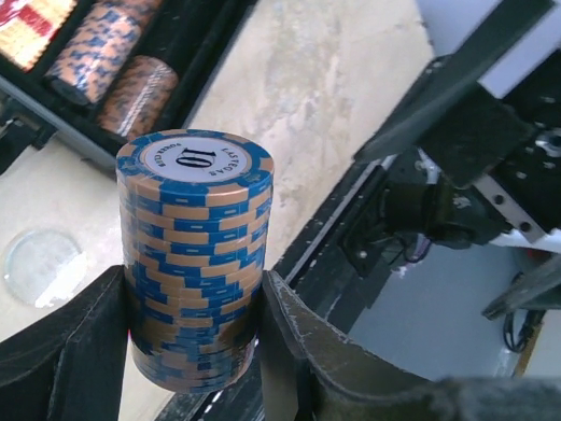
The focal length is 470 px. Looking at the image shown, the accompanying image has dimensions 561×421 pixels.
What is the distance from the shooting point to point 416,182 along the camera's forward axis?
0.673m

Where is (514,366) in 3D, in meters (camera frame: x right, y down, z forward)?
(0.456, 0.308, 0.987)

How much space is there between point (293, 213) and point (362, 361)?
0.448 meters

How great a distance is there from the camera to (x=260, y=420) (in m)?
0.498

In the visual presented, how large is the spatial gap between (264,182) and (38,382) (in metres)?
0.065

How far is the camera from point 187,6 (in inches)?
15.84

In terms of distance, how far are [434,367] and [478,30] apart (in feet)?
2.033

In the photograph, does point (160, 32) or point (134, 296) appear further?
point (160, 32)

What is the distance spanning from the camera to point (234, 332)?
0.412 ft

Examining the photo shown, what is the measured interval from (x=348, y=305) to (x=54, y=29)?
1.472 ft

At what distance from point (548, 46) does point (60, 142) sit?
668mm

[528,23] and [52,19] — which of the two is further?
[52,19]

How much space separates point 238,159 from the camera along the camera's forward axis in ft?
0.385

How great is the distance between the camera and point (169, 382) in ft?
0.422

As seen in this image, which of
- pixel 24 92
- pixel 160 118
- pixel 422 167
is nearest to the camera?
pixel 24 92

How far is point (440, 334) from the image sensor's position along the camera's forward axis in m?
0.766

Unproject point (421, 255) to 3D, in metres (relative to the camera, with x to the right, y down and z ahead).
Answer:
(0.192, 0.062, 0.677)

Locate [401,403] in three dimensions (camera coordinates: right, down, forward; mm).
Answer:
(11, 17, 44)

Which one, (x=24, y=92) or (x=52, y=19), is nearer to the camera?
(x=24, y=92)

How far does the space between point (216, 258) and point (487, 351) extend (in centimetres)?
89.9

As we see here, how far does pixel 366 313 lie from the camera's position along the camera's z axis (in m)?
0.623

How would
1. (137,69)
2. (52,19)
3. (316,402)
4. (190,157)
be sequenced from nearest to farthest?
(316,402)
(190,157)
(52,19)
(137,69)

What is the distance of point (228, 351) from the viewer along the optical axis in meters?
0.127
